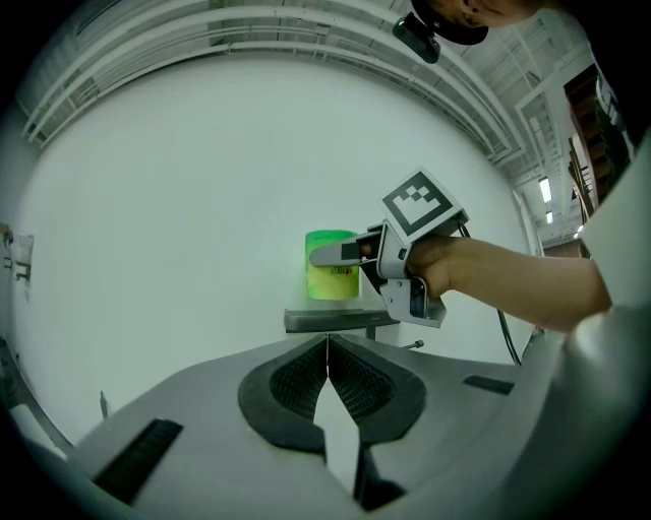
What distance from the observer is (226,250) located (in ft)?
0.929

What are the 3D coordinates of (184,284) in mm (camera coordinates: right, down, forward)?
(-289, 52, 247)

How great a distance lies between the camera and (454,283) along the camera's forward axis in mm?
136

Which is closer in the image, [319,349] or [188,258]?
[319,349]

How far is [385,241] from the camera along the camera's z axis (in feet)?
0.496

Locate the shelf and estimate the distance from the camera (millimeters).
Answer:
[331,322], 218 millimeters

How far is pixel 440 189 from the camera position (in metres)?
0.121

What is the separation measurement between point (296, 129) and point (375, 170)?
0.918 ft

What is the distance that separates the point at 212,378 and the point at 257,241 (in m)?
0.287

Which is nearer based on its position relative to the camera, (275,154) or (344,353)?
(344,353)

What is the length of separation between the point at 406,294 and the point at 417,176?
0.415 ft

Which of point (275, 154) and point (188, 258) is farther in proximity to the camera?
point (275, 154)

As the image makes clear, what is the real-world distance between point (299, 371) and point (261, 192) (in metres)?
0.358

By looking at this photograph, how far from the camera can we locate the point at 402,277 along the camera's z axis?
150mm

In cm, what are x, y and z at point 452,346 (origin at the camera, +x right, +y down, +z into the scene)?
(42.8, 29.7, 39.2)

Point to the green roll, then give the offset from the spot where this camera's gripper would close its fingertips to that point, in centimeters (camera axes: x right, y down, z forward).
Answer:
(328, 279), offset (-0.5, -2.5, 10.4)

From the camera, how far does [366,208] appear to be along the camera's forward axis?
389mm

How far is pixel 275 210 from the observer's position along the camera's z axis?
325 mm

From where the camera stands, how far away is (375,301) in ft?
1.140
